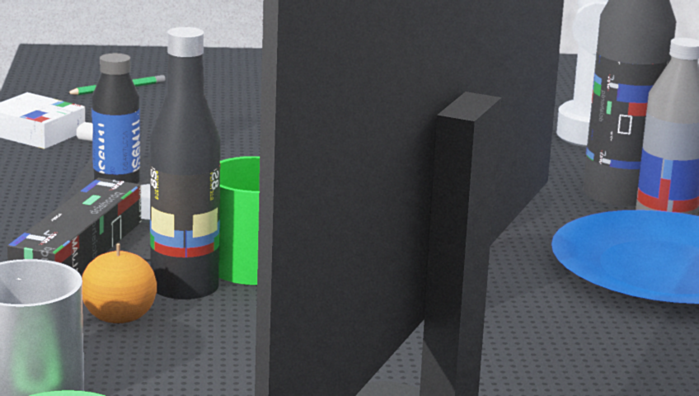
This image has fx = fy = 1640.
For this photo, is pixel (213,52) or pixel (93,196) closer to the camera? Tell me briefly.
Looks like pixel (93,196).
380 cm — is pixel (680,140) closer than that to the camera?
Yes.
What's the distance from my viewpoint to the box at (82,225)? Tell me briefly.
Around 146 cm.
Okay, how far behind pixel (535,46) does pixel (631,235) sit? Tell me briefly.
Just about 35 cm.
